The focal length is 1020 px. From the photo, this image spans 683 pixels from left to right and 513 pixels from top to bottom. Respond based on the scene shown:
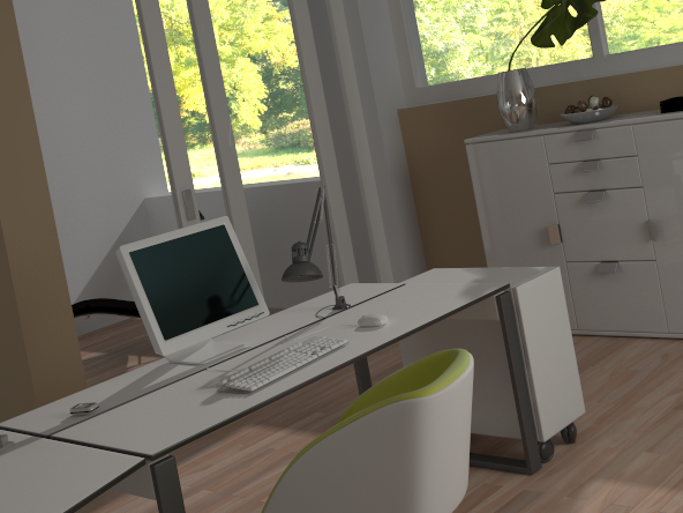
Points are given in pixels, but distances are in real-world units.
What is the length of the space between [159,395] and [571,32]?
3.01 meters

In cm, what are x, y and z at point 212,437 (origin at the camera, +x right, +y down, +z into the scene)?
(-60, 83, 494)

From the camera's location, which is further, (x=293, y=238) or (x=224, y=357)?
(x=293, y=238)

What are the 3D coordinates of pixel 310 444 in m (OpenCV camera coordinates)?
(-0.07, 0.43, 2.45)

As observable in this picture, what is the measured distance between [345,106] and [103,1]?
2.96 metres

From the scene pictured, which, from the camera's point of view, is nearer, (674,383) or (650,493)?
(650,493)

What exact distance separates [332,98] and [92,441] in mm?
3658

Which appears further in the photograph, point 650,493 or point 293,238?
point 293,238

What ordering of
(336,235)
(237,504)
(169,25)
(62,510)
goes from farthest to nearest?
(336,235) → (169,25) → (237,504) → (62,510)

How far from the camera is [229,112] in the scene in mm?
5473

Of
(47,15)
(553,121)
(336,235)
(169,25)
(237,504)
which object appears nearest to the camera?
(237,504)

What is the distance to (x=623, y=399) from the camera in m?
4.37

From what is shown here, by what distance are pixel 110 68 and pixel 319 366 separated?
18.6 ft

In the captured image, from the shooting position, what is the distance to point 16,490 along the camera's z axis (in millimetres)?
2551

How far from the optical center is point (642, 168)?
4.89 metres

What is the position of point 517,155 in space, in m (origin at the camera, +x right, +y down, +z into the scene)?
(0.93, -0.54, 5.36)

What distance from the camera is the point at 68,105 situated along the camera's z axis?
7883 mm

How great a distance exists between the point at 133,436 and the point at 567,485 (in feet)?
5.32

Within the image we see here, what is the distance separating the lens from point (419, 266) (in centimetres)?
645

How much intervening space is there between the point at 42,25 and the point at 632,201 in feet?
16.0

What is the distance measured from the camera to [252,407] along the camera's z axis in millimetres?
2847

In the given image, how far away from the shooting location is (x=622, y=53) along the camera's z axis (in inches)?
208

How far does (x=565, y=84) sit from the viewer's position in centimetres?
547
